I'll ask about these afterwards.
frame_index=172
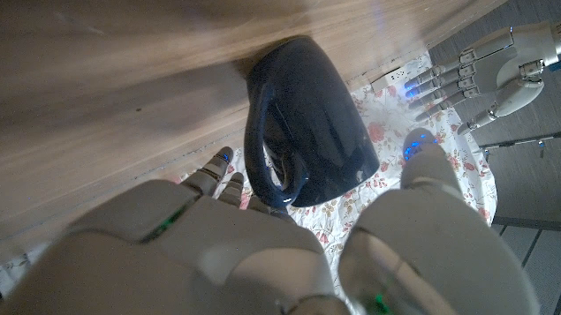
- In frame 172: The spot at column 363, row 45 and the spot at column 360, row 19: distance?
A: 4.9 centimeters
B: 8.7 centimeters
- B
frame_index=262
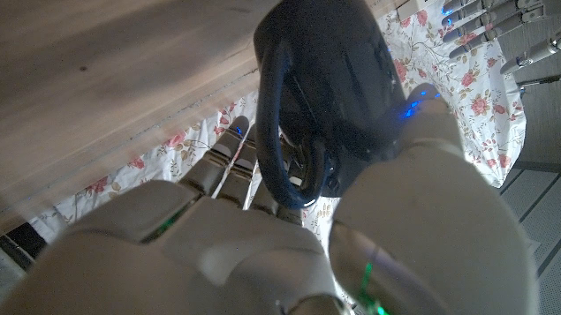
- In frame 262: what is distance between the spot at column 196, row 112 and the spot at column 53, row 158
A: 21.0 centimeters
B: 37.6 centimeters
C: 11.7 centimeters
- A
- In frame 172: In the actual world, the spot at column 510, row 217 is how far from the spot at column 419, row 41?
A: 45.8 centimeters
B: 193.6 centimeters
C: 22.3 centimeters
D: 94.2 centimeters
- B
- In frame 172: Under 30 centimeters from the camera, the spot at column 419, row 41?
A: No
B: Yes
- A
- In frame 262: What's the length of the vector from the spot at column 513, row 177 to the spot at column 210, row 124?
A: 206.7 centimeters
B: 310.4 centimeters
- A
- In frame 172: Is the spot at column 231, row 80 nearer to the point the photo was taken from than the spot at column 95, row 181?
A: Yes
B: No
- A
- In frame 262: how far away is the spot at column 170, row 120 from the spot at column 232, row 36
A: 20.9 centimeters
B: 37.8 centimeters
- A
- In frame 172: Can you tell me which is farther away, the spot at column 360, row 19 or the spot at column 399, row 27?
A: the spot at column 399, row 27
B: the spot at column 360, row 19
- A
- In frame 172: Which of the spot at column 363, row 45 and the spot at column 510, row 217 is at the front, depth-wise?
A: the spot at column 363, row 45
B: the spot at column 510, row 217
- A
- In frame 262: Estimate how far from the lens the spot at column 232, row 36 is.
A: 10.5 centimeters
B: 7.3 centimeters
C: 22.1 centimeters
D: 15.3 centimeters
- D
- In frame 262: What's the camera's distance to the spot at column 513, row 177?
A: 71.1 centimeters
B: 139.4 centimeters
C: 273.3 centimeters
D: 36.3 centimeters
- B
